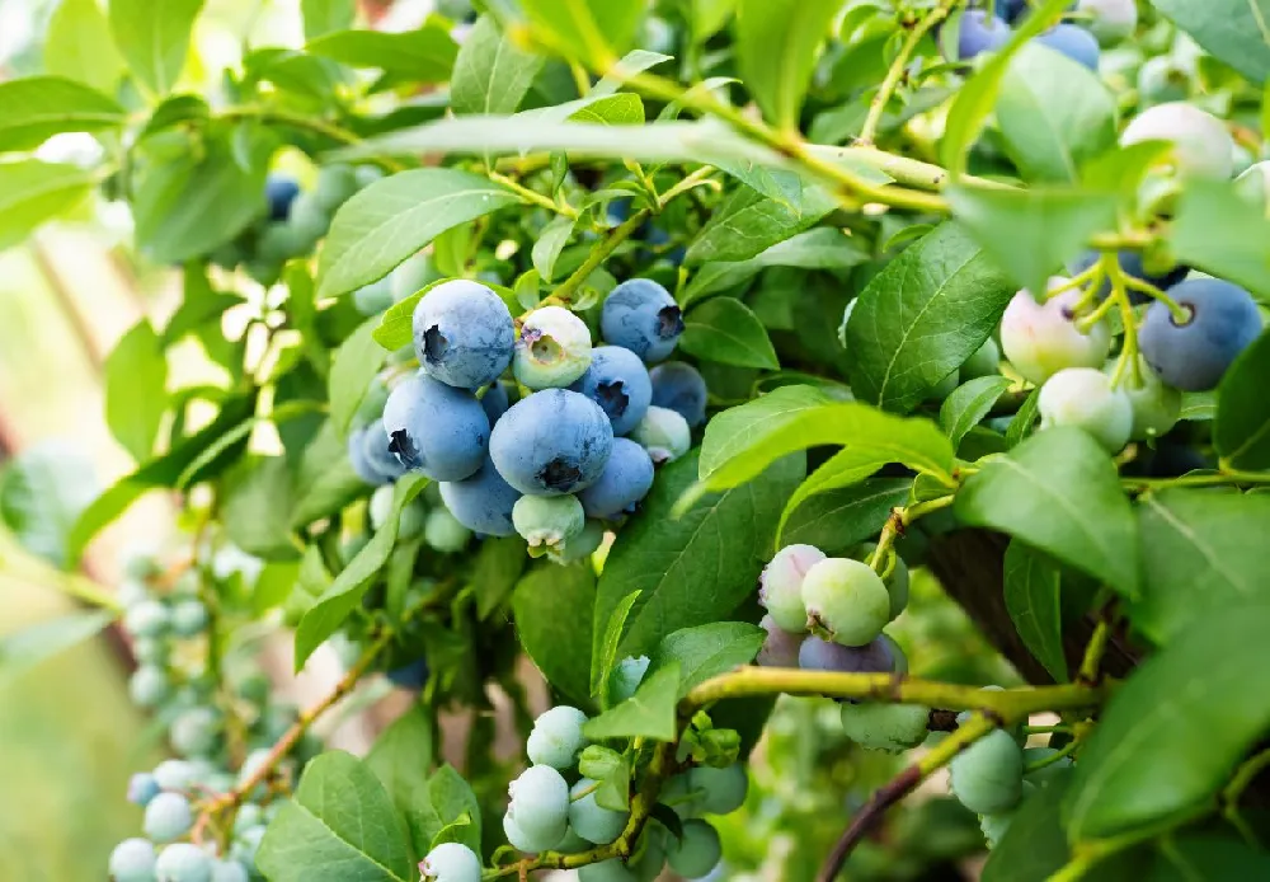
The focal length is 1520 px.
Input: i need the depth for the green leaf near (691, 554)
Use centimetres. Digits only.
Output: 20.5
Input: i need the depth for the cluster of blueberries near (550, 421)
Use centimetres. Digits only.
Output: 18.9
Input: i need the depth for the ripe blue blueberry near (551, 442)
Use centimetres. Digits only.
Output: 19.0
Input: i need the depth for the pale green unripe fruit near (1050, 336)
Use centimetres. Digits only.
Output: 18.2
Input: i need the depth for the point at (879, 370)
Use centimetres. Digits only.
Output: 20.8
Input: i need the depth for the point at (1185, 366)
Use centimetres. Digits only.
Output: 17.6
